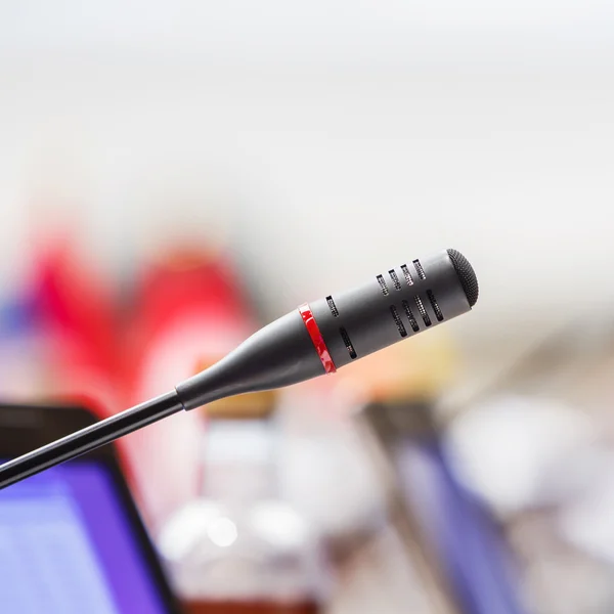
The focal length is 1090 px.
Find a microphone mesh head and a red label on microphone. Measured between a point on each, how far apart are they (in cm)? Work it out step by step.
Microphone mesh head: pixel (466, 276), depth ≈ 28.1 cm
Red label on microphone: pixel (317, 339), depth ≈ 27.8 cm
Difference in the image plane ≈ 4.1 cm
Depth difference = 28.1 − 27.8 = 0.3 cm
Distance = √(difference in the image plane² + depth difference²) = √(4.1² + 0.3²) = 4.1 cm
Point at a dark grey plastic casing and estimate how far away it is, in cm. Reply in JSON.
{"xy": [340, 330], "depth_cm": 27.8}
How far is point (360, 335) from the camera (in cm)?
27.7
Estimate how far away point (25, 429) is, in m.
0.354
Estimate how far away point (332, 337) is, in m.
0.278
